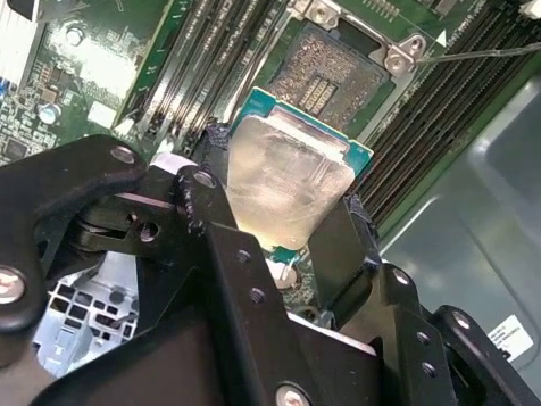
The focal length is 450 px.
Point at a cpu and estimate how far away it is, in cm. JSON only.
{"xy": [290, 175], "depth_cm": 14.5}
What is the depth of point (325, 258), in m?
0.143
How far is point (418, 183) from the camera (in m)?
0.262
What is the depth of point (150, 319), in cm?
9.7
